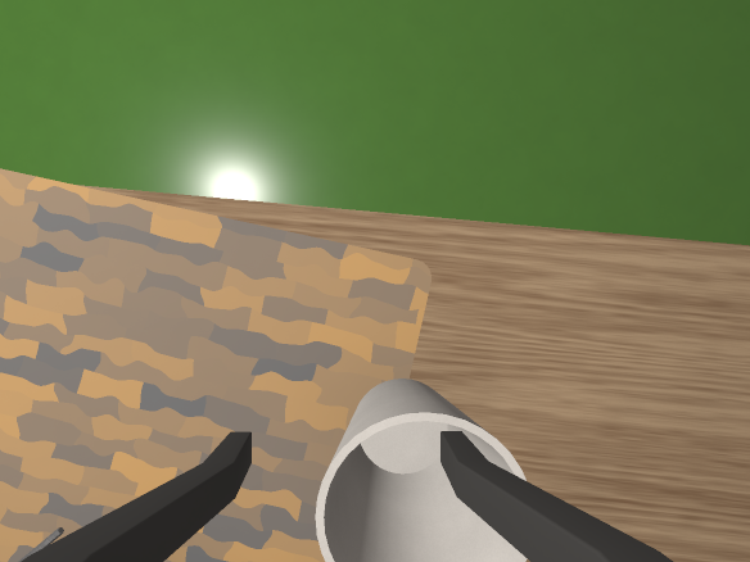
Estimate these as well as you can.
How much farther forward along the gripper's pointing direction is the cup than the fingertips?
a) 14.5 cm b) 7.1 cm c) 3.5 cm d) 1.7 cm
b
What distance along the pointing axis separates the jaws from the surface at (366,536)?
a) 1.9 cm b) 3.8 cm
b
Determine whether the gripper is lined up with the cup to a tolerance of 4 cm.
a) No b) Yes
a
